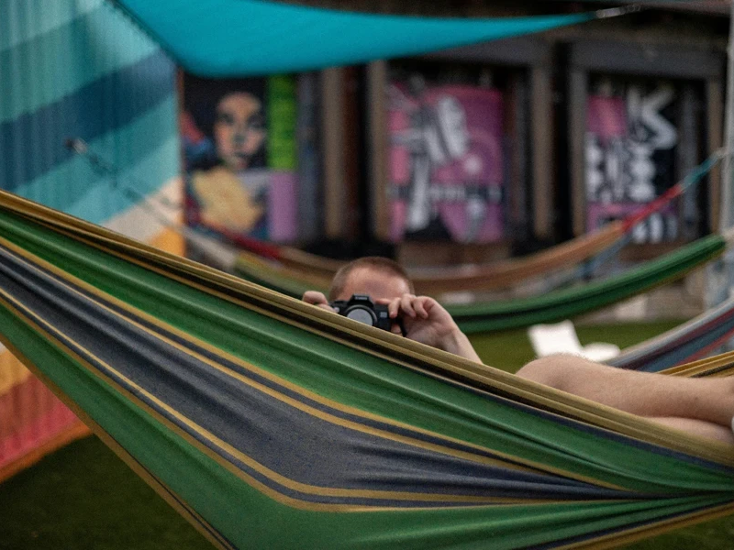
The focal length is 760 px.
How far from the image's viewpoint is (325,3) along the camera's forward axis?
2.58 meters

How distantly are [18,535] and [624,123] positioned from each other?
579 cm

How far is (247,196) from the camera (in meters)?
4.88

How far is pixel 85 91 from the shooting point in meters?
2.37

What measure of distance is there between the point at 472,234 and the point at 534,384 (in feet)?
16.2

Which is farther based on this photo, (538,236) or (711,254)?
(538,236)

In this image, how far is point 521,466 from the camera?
87cm

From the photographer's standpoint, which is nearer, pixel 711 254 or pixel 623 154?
pixel 711 254

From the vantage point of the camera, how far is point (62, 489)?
1.73 m

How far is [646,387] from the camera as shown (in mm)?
967

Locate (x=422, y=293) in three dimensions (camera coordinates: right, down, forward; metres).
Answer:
(0.22, 0.07, 3.02)

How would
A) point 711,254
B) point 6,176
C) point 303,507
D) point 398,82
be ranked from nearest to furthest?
point 303,507, point 6,176, point 711,254, point 398,82

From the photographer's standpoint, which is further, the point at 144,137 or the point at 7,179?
the point at 144,137

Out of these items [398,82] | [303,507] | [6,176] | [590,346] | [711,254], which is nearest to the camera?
[303,507]

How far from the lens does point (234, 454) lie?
0.88 m

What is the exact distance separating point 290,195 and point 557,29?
245cm

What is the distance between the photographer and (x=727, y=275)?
2578 millimetres

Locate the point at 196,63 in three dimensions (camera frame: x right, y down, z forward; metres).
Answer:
(-0.75, -0.93, 3.33)

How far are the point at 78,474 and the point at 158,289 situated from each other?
1.15m

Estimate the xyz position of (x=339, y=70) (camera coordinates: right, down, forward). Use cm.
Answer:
(-18, -134, 497)

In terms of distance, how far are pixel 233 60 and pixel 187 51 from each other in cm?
20

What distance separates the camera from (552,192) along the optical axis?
5999mm

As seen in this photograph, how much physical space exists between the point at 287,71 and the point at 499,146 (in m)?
2.66
